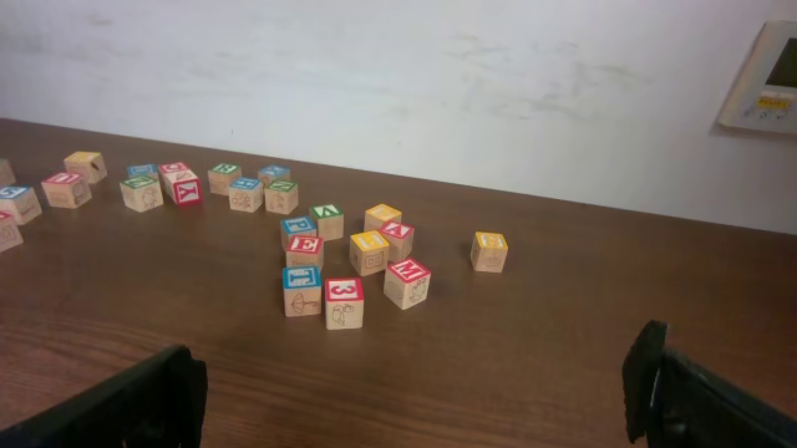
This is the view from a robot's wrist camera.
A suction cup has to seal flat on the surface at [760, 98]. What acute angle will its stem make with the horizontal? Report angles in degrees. 2°
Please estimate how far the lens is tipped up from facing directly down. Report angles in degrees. 60°
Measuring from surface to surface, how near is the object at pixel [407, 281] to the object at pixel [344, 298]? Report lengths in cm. 3.2 cm
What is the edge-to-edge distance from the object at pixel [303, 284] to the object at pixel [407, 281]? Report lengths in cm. 6.1 cm
